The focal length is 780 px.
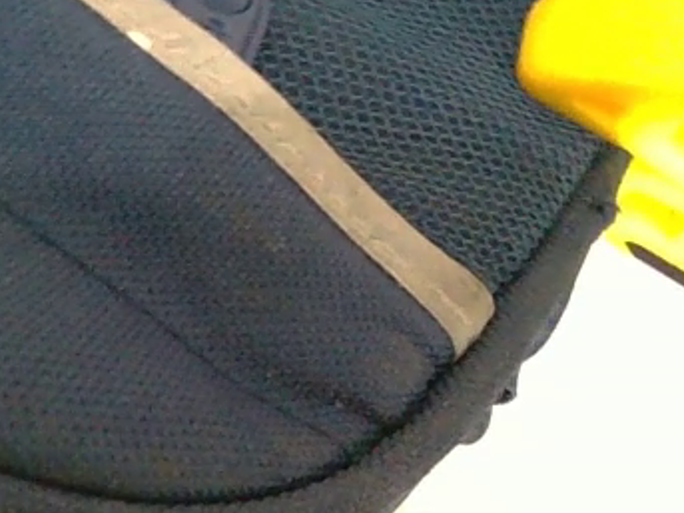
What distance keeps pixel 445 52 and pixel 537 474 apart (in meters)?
0.284

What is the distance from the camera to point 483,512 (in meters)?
0.336

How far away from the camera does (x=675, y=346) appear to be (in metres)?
0.434

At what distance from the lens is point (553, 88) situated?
0.118 m

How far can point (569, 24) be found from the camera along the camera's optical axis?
0.120 m

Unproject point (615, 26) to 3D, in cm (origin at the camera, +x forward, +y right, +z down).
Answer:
(11.5, 3.6, -3.1)

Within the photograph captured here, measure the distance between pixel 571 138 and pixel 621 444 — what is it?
1.031 feet

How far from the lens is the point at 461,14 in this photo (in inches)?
4.67

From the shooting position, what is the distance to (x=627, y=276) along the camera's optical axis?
424 mm

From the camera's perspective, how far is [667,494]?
1.332 ft

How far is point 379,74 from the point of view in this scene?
107mm

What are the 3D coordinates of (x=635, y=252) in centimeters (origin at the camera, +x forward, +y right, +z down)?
(14.2, 5.0, 0.0)

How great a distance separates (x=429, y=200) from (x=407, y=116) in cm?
1.1

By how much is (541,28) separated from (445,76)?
1.9 cm

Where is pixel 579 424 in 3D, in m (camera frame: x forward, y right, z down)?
(0.381, 0.111, 0.080)

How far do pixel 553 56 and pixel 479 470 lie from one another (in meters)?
0.253

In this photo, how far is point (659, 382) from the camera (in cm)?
42.1
